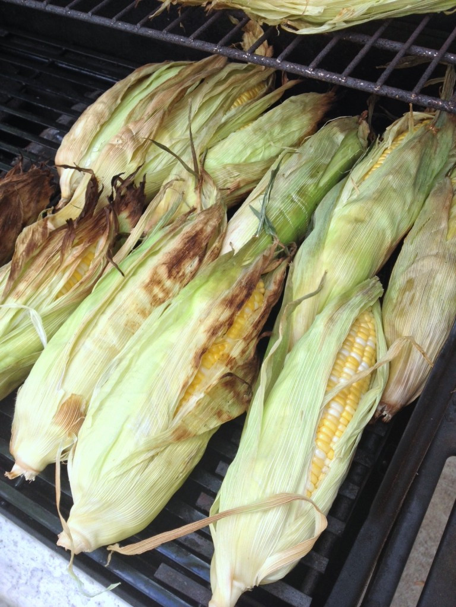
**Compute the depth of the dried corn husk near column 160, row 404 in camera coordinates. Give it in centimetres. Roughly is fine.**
51 centimetres or so.

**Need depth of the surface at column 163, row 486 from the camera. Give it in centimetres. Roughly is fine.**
51 centimetres from the camera.

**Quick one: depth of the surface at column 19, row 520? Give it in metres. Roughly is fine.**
Depth: 0.54 metres.

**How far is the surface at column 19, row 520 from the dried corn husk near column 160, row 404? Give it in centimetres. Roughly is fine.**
About 12 centimetres apart.

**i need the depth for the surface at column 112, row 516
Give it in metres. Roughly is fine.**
Its depth is about 0.50 metres.

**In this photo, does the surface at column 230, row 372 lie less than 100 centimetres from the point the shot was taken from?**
Yes.

